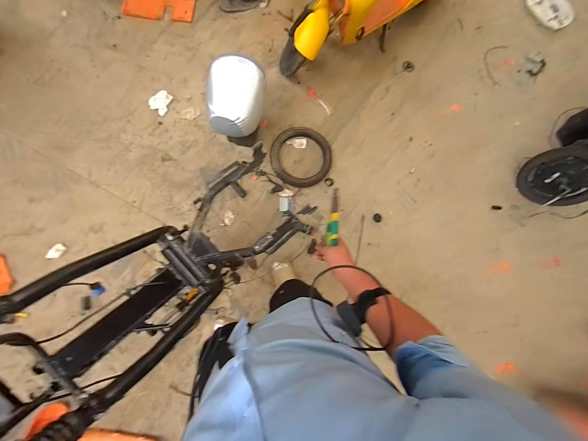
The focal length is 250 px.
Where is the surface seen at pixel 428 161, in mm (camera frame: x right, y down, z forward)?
(862, -376, 1590)

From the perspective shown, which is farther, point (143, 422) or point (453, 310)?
point (453, 310)

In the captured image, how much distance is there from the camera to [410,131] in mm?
1621

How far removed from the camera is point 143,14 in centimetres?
153.1

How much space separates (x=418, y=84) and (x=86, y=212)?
216.0cm

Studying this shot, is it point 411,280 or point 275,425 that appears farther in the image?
point 411,280

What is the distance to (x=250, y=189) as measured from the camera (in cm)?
148.0

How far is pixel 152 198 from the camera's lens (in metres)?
1.427

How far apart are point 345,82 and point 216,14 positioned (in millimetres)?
928

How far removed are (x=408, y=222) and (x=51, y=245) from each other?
2.008 meters

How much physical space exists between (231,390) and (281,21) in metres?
2.039

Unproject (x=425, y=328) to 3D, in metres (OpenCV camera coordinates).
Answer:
(0.232, 0.190, 0.437)

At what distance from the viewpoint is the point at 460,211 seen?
1.529 metres

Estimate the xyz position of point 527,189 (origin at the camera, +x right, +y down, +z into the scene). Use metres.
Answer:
(1.499, -0.199, 1.595)

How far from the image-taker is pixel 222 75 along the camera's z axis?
44.45 inches

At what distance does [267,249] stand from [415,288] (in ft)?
3.967

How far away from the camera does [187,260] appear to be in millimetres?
580

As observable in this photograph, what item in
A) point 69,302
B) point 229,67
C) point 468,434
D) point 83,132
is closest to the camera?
point 468,434

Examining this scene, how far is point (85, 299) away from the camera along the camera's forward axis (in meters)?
1.255

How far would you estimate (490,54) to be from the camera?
1715mm

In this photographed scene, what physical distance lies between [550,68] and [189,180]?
254.3 centimetres

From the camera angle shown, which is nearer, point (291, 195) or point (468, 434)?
point (468, 434)

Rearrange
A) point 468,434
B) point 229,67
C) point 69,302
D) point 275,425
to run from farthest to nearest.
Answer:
point 69,302
point 229,67
point 275,425
point 468,434
